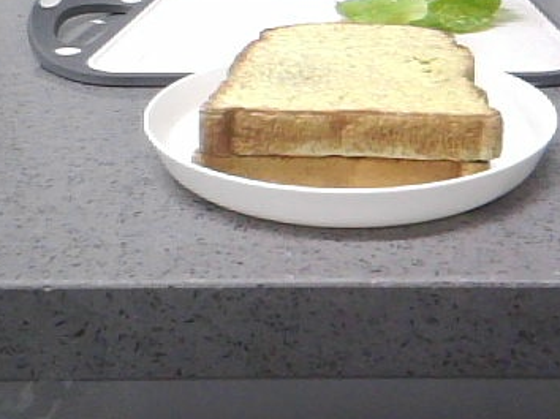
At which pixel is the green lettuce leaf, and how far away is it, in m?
(456, 3), 0.545 m
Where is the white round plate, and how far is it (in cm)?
(177, 113), 37.8 cm
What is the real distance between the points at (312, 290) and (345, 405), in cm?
6.7
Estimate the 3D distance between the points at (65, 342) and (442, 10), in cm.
36.9
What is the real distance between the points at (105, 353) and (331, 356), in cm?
7.8
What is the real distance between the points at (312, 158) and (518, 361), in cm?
10.6
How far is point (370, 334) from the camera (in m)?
0.267
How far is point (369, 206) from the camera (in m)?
0.275
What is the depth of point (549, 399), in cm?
30.4
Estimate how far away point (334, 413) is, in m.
0.305
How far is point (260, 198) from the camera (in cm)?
28.0
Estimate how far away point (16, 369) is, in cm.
27.2
